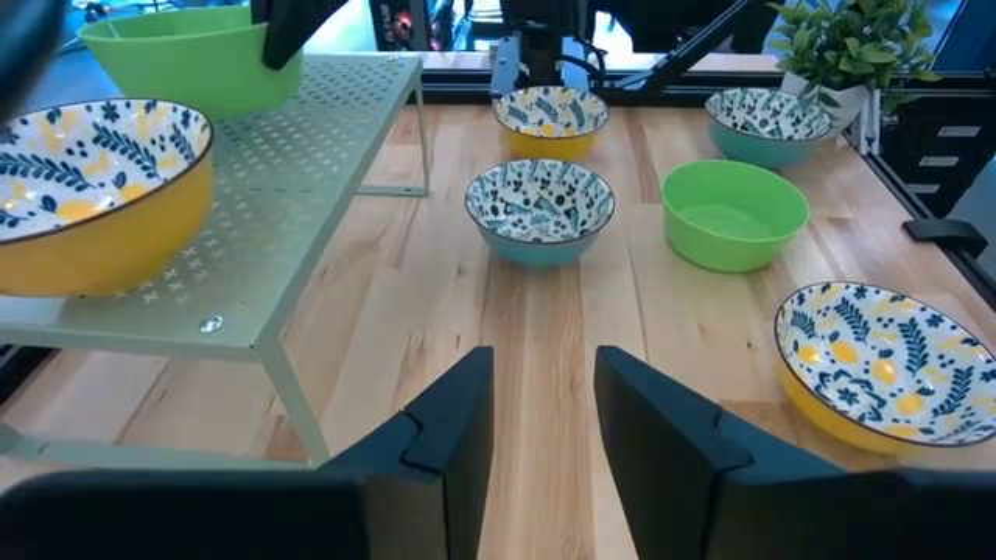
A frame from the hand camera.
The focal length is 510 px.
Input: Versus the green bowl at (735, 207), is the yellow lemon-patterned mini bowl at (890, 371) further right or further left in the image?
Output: Right.
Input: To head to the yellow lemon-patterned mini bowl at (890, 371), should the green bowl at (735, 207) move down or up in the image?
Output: Down.
